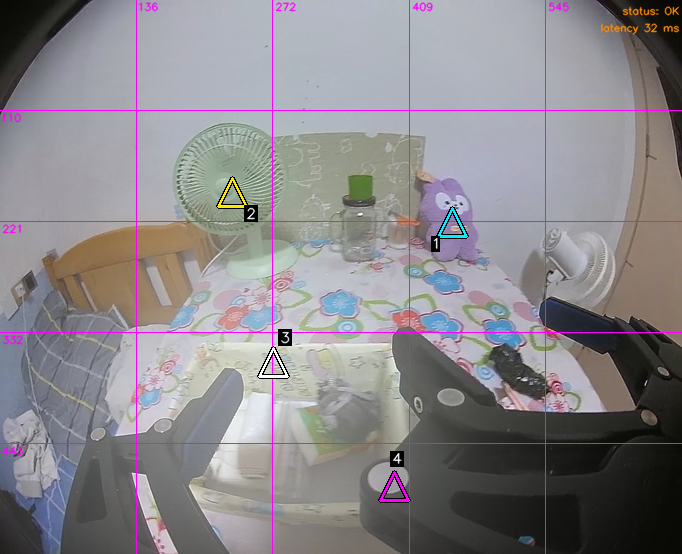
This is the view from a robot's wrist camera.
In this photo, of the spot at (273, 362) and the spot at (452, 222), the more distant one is the spot at (452, 222).
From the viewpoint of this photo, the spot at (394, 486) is 0.040m away.
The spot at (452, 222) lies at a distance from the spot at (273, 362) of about 0.504m.
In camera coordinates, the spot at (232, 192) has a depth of 0.387m.
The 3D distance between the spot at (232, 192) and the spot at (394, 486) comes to 0.451m.
